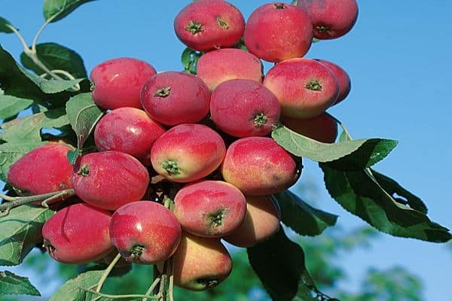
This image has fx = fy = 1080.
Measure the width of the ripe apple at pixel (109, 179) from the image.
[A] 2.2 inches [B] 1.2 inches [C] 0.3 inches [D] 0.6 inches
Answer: [B] 1.2 inches
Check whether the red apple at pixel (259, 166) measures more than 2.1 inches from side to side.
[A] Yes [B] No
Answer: [B] No
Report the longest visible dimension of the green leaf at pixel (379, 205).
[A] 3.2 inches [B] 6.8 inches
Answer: [A] 3.2 inches
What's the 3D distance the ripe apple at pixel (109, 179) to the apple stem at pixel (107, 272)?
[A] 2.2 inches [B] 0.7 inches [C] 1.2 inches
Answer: [A] 2.2 inches
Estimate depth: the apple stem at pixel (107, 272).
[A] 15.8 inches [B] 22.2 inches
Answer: [B] 22.2 inches
